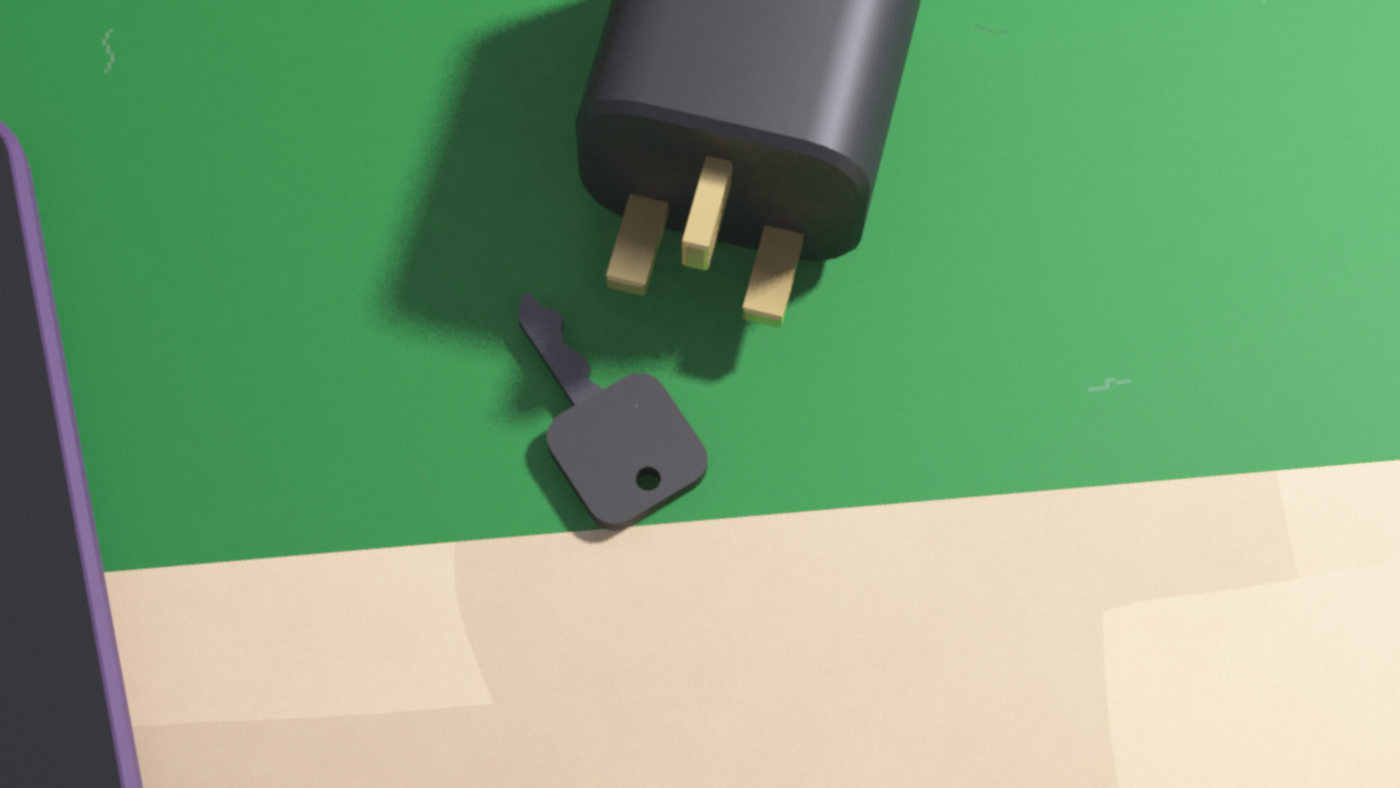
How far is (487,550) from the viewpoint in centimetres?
37.5

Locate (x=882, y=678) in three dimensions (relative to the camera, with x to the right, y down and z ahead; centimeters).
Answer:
(2.8, 4.3, 36.9)

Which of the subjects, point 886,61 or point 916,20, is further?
point 916,20

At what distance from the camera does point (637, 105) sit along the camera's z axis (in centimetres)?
36.0

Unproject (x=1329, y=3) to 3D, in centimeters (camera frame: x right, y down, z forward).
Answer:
(10.7, -6.7, 41.4)

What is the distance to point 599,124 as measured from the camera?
367 millimetres

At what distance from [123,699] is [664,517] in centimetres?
8.6

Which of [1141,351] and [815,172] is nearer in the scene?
[815,172]

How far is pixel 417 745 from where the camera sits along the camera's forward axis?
0.364 meters

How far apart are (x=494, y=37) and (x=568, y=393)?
2.66 inches

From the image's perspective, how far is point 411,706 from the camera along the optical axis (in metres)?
0.366

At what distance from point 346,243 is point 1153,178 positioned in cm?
13.3

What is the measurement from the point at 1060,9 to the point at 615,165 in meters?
0.087

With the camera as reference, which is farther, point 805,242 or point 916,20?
point 916,20

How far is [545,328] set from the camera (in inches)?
15.19

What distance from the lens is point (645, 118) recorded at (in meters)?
0.361

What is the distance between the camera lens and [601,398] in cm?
38.1
